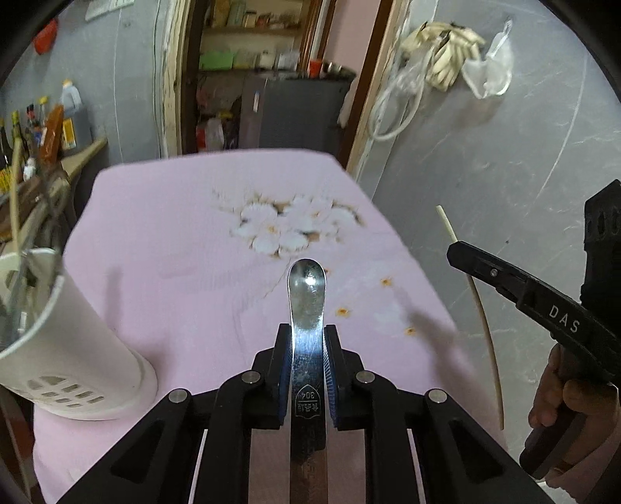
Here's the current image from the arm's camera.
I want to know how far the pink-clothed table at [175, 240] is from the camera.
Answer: 24.7 cm
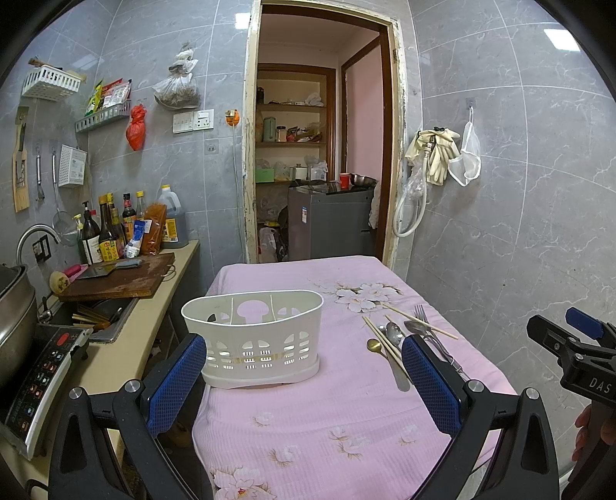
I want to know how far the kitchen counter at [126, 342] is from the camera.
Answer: 34.9 cm
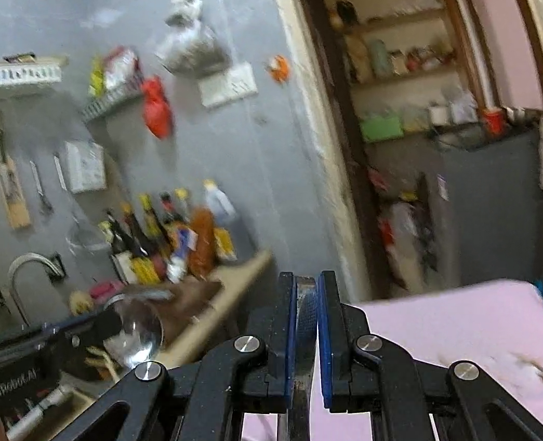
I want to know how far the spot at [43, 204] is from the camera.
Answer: 78.7 cm
